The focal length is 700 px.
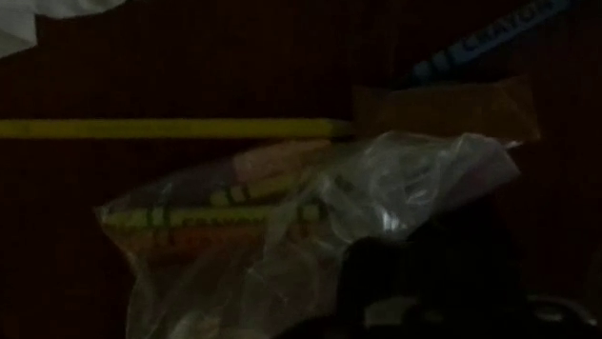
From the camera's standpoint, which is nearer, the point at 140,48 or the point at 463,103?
the point at 463,103

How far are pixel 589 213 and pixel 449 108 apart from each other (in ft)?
0.246

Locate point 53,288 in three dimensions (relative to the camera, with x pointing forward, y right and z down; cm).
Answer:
(29.6, -10.3, 5.0)

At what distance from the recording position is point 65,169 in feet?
0.919

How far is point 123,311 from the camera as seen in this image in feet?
0.970

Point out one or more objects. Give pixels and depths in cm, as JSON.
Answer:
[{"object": "blue crayon", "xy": [511, 23], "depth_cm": 24.5}, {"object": "yellow stick", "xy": [133, 129], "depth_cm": 27.2}]

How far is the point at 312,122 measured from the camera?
26.2 cm

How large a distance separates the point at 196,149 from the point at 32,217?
0.075 m

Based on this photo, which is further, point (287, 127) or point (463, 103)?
point (287, 127)

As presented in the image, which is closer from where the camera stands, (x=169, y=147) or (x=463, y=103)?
(x=463, y=103)

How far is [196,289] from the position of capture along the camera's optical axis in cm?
26.4

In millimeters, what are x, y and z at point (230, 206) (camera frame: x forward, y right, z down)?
(266, -27, 14)

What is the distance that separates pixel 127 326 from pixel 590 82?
0.208m

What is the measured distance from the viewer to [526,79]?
0.252 metres

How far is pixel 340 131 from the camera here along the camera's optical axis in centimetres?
26.2

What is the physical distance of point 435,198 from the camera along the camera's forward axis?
0.209 meters

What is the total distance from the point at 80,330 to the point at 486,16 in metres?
0.209

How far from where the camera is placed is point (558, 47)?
0.817ft
